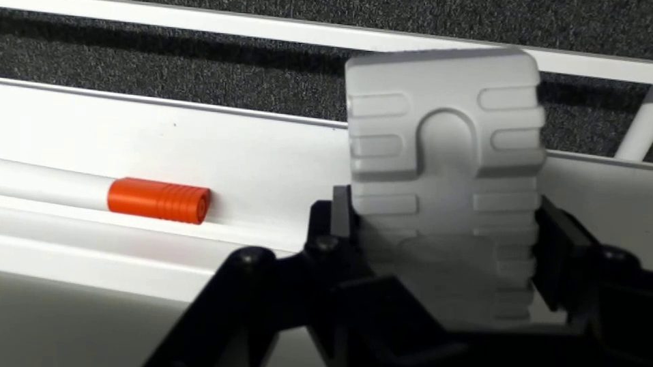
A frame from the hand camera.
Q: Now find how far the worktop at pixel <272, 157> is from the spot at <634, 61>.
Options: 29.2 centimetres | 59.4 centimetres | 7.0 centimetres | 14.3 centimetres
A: 59.4 centimetres
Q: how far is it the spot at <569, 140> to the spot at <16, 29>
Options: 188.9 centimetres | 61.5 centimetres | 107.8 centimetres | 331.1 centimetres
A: 107.8 centimetres
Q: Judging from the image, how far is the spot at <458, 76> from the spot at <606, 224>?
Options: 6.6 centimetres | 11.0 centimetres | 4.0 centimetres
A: 11.0 centimetres
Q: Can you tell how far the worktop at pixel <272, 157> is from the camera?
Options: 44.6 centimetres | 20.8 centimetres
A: 20.8 centimetres
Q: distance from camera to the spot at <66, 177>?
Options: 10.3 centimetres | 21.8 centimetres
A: 21.8 centimetres
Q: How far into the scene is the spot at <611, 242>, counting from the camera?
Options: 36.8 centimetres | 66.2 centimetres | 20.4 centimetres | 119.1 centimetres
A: 20.4 centimetres
